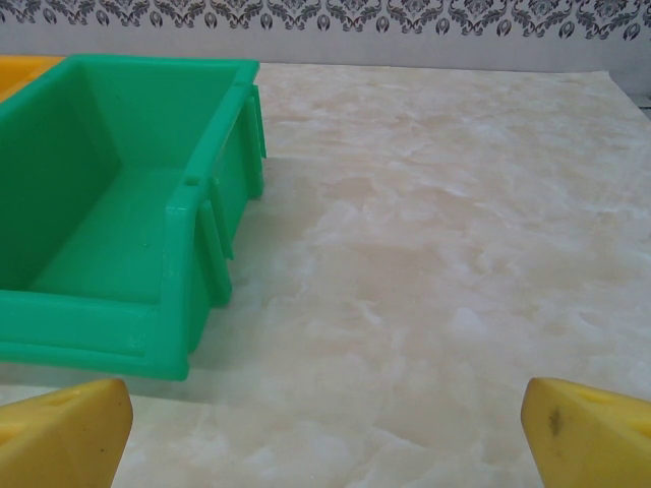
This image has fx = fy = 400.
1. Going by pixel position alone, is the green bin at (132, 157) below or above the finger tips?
The green bin at (132, 157) appears above the finger tips in the picture.
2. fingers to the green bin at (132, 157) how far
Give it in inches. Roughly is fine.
The green bin at (132, 157) is 10 inches away.
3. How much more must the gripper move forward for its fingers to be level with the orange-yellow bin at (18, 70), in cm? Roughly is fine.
20 centimeters or so.
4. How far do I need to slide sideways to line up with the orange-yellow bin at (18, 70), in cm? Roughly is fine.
Roughly 19 centimeters left.
